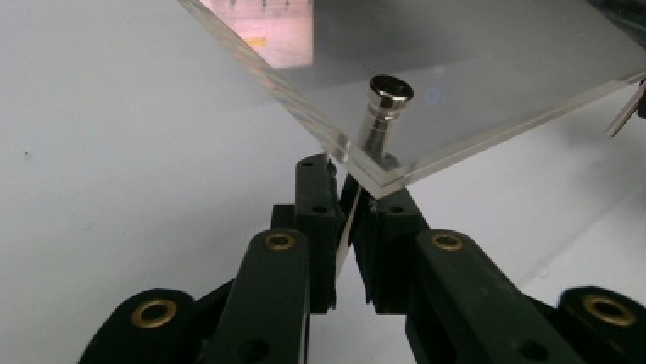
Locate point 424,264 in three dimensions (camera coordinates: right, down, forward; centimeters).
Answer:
(1.9, 1.5, 6.9)

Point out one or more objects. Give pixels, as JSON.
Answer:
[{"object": "metal standoff pin", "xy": [385, 110]}]

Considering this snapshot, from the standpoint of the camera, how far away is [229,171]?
0.489 feet

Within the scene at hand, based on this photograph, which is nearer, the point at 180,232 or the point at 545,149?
the point at 180,232

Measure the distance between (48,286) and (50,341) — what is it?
1.6 centimetres

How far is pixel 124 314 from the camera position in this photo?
56 millimetres

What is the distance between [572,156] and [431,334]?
0.233 meters

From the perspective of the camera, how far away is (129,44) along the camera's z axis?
0.168 meters

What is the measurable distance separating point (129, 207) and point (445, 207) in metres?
0.137

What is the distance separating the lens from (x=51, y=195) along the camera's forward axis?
121mm

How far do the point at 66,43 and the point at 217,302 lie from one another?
0.503 feet

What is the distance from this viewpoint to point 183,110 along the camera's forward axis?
0.158 metres

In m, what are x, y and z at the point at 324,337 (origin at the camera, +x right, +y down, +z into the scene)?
(0.001, 0.053, 0.125)

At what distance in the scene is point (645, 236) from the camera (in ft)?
0.734

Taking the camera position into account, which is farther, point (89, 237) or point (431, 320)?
point (89, 237)

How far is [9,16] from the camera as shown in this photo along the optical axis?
0.154m

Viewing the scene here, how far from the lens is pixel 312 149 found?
170 millimetres
